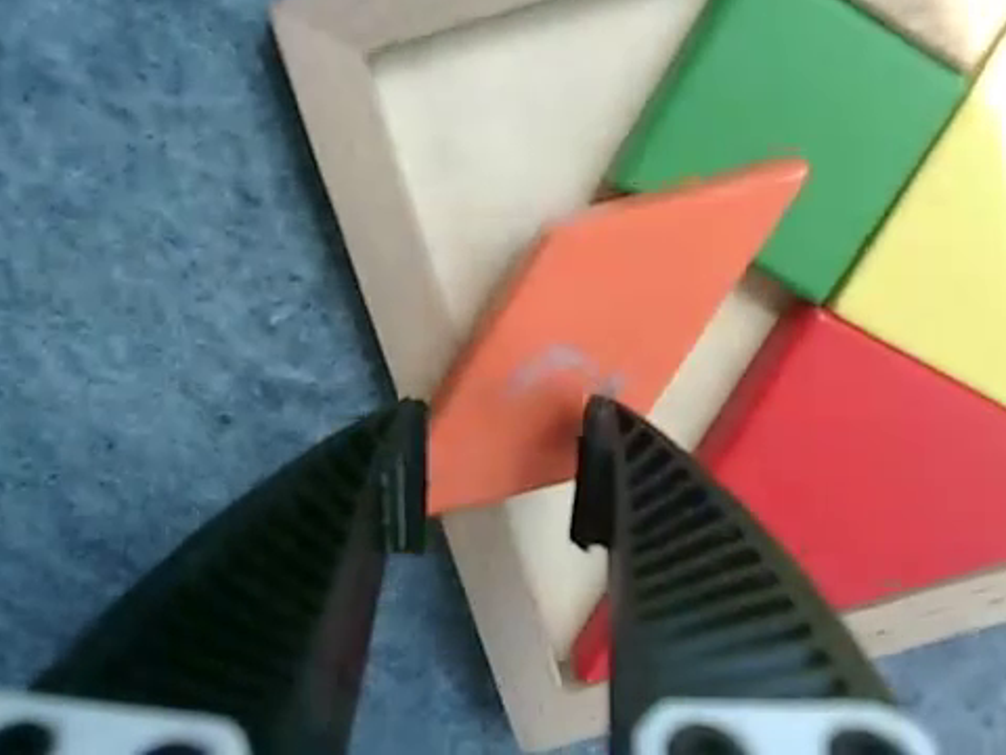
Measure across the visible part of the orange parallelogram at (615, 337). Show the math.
Physical size ~ 2.7 cm
Endpoints: (513, 269), (674, 376)
Apparent size = sqrt((674 - 513)**2 + (376 - 269)**2) = 193 px
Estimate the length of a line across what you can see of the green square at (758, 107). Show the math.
Physical size ~ 3.6 cm
Endpoints: (676, 58), (900, 194)
Apparent size = sqrt((900 - 676)**2 + (194 - 58)**2) = 262 px
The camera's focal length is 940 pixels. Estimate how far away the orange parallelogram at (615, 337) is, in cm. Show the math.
Depth = focal length * physical size / apparent size = 940 * 2.7 / 193 = 13.2 cm
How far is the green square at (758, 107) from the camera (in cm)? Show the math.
Depth = focal length * physical size / apparent size = 940 * 3.6 / 262 = 12.9 cm
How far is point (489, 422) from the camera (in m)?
0.135
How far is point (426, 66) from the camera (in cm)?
12.9
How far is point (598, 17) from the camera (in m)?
0.129
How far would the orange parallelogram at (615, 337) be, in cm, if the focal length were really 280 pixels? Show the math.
Depth = focal length * physical size / apparent size = 280 * 2.7 / 193 = 3.9 cm
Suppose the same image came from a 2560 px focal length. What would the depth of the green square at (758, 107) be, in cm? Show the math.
Depth = focal length * physical size / apparent size = 2560 * 3.6 / 262 = 35.2 cm
